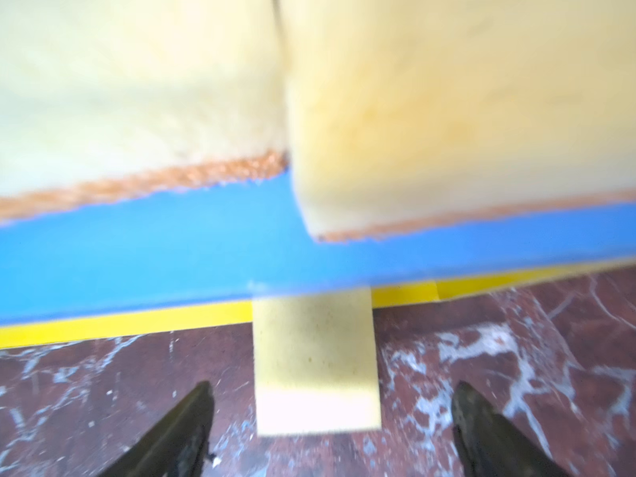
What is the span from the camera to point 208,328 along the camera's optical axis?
186 mm

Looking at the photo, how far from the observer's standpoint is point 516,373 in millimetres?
166

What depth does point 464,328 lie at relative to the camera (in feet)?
0.573

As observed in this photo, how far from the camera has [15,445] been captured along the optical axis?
176 millimetres

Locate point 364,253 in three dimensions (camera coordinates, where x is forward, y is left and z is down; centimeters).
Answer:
(4.5, -0.8, 0.2)

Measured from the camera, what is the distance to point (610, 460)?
15.0 cm

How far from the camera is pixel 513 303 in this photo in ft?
0.580

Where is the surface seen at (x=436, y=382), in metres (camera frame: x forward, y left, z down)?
(0.167, -0.076, 0.086)

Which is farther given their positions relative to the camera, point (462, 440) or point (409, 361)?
point (409, 361)

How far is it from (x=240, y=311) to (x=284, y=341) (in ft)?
0.150

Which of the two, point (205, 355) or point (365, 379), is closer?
point (365, 379)

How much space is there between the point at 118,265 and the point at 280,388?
0.124 meters

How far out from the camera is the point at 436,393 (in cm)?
16.6

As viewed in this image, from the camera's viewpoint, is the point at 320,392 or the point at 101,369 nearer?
the point at 320,392

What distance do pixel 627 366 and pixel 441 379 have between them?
4.71 inches

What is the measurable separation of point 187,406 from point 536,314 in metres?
0.209

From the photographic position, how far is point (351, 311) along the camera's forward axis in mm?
151
